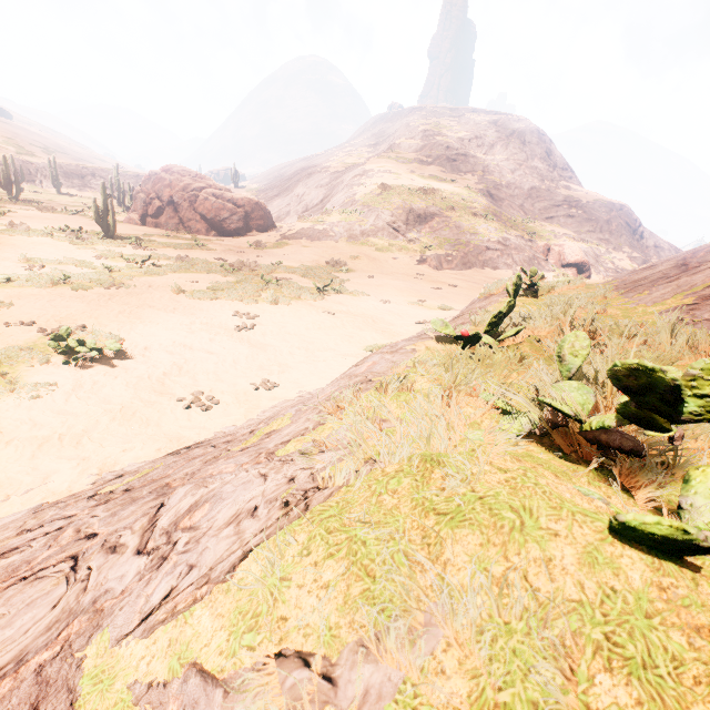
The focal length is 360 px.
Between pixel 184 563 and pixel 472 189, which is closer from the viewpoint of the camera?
pixel 184 563

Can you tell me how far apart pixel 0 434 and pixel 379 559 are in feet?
20.3

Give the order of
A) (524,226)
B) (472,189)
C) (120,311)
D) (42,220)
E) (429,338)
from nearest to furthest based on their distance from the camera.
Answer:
(429,338) → (120,311) → (42,220) → (524,226) → (472,189)

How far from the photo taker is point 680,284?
16.4 ft

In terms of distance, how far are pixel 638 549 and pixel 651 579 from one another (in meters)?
0.07

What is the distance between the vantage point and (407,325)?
1194 cm

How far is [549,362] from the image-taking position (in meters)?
2.48

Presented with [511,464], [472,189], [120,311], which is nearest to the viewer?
[511,464]

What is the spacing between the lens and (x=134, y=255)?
53.9ft

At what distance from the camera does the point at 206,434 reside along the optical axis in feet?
16.4

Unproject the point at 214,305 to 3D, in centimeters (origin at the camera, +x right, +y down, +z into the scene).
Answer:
(-454, -160, 1148)

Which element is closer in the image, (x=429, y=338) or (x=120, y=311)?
(x=429, y=338)

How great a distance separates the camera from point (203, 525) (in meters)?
1.29

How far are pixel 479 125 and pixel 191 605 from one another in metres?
76.0

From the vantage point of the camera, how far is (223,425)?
5277mm

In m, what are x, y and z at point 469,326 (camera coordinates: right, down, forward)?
(1.05, -0.26, 3.26)

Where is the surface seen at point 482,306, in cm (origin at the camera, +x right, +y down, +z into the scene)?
(208, -79, 582)

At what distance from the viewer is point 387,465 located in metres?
1.09

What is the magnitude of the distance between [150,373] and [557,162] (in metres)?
73.3

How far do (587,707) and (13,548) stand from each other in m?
2.88

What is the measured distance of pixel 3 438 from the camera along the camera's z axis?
466 cm

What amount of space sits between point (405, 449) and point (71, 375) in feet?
24.3

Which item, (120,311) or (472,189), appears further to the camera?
(472,189)
